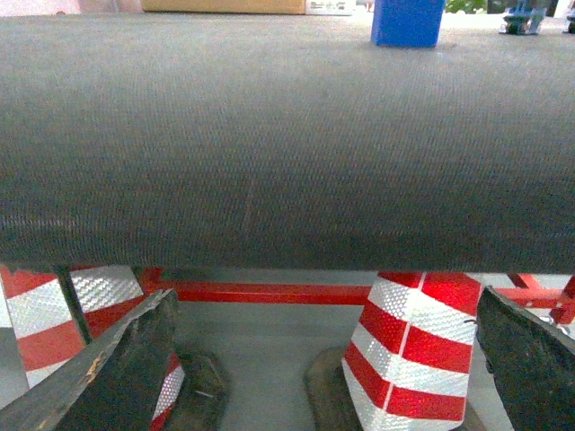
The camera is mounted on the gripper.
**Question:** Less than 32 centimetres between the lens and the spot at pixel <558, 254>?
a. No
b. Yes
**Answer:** b.

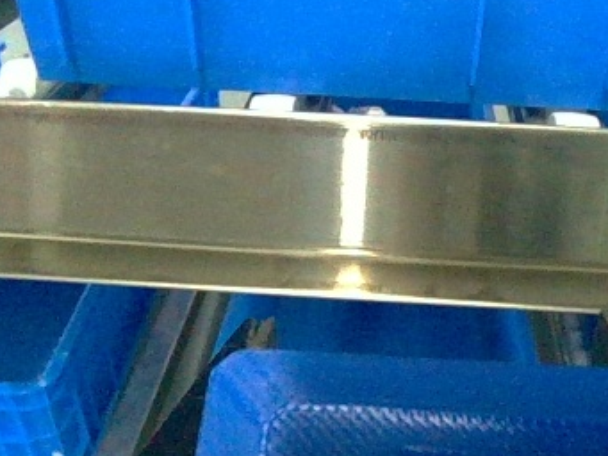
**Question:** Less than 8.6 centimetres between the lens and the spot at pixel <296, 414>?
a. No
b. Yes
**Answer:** b.

